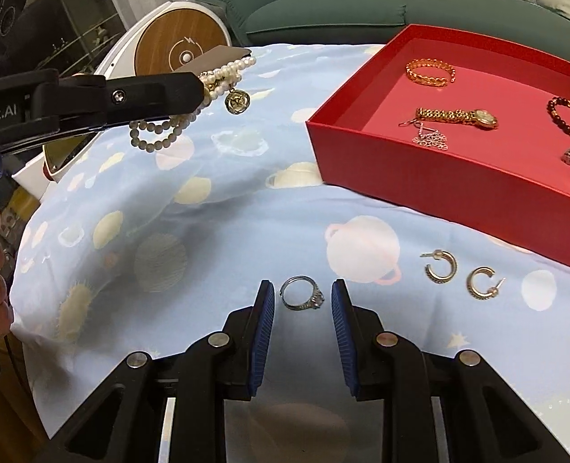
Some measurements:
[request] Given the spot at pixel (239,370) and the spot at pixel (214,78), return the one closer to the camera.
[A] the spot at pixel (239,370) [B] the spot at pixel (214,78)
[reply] [A] the spot at pixel (239,370)
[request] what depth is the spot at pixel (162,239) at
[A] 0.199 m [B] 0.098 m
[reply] [A] 0.199 m
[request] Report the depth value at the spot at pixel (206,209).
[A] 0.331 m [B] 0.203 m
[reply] [B] 0.203 m
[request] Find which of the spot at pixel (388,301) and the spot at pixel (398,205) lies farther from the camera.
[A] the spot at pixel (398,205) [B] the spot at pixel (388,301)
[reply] [A] the spot at pixel (398,205)
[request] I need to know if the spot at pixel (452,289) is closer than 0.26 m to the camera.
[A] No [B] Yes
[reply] [B] Yes
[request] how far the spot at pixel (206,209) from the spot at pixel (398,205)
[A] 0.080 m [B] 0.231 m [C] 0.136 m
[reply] [C] 0.136 m
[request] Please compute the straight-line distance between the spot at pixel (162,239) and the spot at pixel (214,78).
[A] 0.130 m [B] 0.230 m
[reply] [A] 0.130 m
